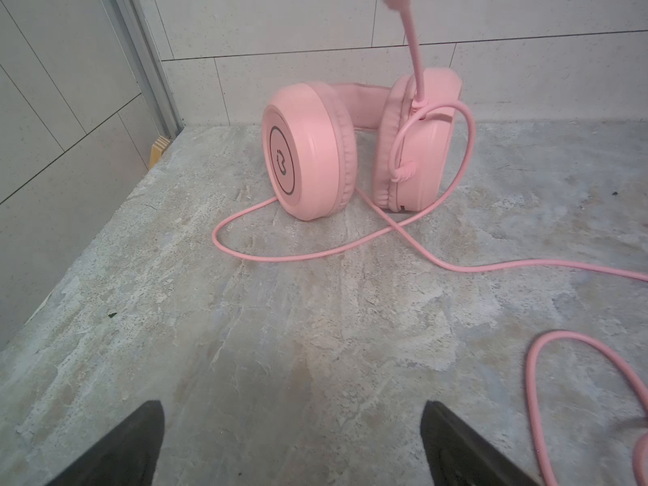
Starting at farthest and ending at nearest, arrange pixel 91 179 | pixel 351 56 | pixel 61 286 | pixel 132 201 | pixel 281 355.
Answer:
1. pixel 351 56
2. pixel 91 179
3. pixel 132 201
4. pixel 61 286
5. pixel 281 355

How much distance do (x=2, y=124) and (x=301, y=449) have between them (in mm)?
356

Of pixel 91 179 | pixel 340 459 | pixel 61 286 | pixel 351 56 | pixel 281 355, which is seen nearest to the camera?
pixel 340 459

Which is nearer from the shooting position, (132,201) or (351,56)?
(132,201)

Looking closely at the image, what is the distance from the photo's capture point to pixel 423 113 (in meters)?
0.203

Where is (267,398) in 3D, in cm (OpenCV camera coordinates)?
(-3.5, 8.8, 15.7)

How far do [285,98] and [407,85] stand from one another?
0.090 meters

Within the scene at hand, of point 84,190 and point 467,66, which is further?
point 467,66

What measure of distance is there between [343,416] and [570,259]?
0.205 metres

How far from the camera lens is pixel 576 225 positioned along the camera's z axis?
25.3 cm

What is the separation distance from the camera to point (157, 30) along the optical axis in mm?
356

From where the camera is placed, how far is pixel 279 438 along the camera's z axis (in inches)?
5.67

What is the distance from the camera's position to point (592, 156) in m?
0.318

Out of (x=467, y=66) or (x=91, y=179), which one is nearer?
(x=91, y=179)

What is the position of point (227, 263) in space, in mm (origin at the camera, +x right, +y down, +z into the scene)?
(-84, 17, 225)

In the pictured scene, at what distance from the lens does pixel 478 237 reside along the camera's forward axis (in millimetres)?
244

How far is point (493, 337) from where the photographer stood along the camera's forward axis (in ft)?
0.610

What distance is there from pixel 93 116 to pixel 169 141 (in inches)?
3.44

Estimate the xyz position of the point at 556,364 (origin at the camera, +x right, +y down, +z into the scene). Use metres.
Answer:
(0.137, 0.068, 0.176)

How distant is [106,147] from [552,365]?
0.478 m

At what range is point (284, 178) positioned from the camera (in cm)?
23.7

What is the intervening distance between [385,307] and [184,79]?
0.419m

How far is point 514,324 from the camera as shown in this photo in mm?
193
